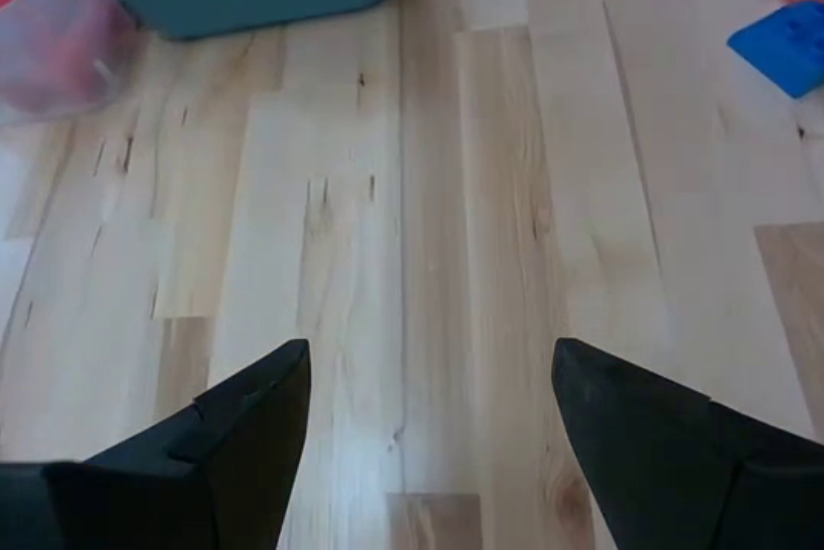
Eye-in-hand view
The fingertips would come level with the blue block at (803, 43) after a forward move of 6.7 inches.
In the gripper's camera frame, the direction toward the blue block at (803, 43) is up.
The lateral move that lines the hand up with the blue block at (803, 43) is 7.6 inches to the right.
